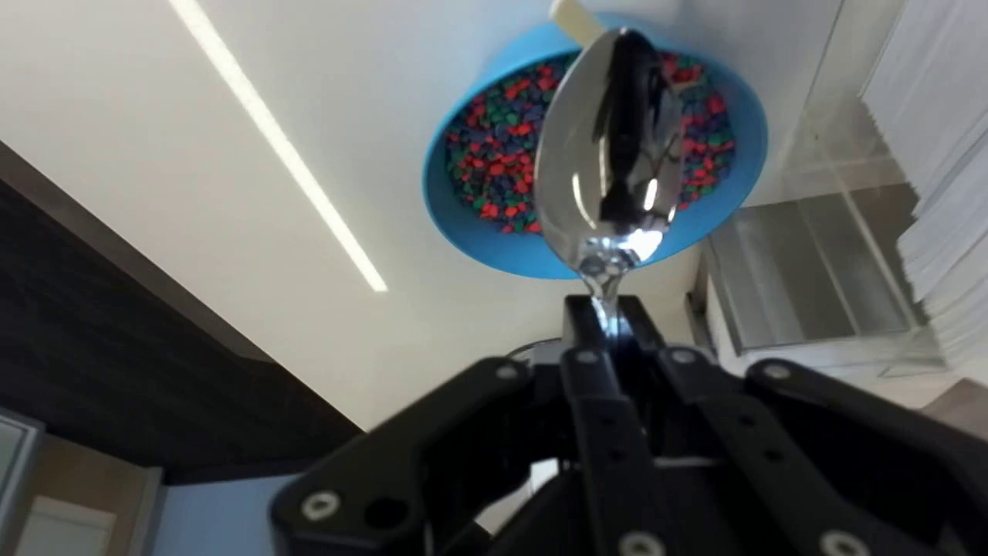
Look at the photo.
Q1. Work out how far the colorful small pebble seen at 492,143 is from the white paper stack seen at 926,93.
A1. 0.208 meters.

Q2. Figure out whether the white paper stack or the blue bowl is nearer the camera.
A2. The white paper stack.

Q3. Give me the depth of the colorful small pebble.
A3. 0.305 meters.

